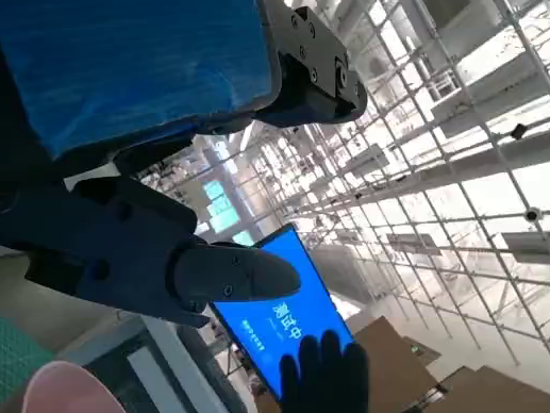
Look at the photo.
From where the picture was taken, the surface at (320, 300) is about 1.32 meters away.
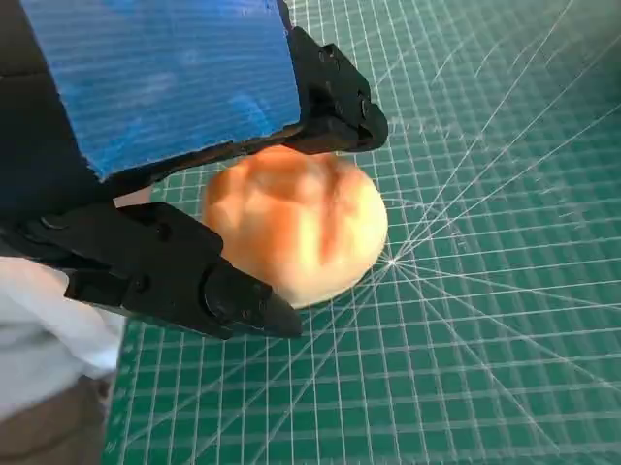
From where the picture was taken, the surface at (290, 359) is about 0.16 meters away.
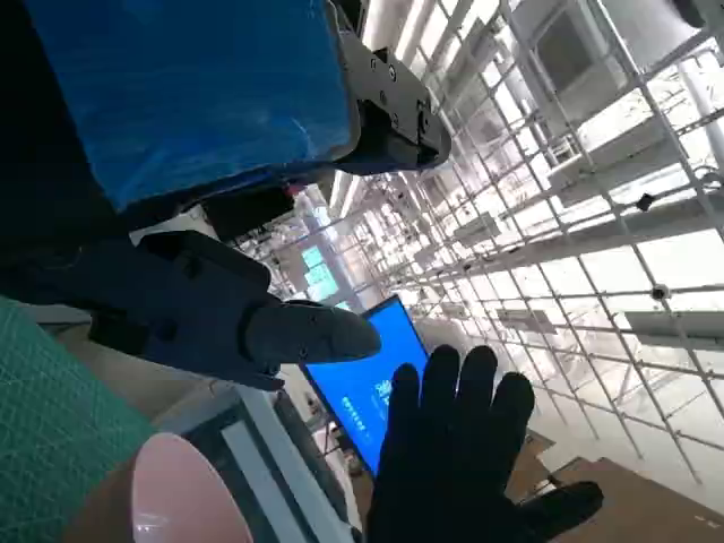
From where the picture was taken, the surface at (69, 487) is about 0.36 meters away.
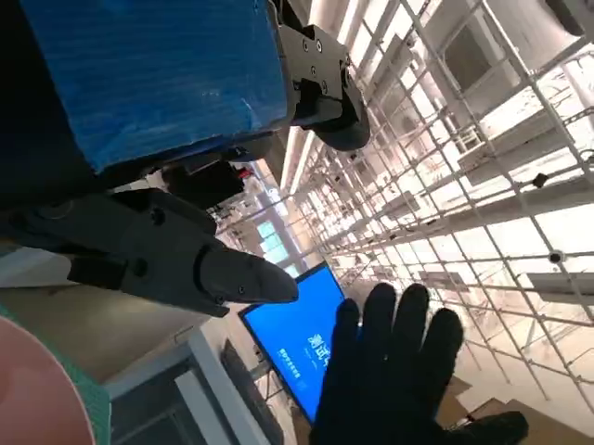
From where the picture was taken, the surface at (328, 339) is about 1.25 meters away.
